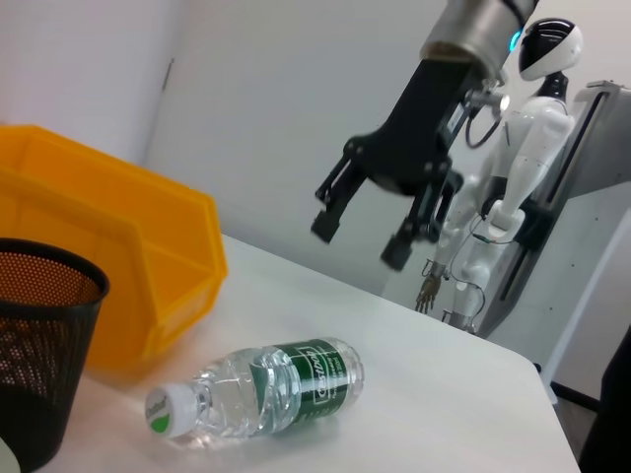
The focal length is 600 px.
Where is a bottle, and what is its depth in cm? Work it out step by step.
Location: (257, 395)
Endpoints: (244, 348), (264, 436)
Size in pixels = √((264 - 244)² + (436 - 348)²) = 90 px
Actual size ≈ 6.0 cm
Distance = focal length · actual size / size in pixels = 600 · 6.0 / 90 = 40.0 cm
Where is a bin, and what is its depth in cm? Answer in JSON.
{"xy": [119, 237], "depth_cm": 39.8}
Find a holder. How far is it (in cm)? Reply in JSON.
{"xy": [39, 356], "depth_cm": 30.4}
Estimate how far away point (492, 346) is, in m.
0.793
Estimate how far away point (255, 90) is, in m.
0.828
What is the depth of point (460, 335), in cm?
79.5
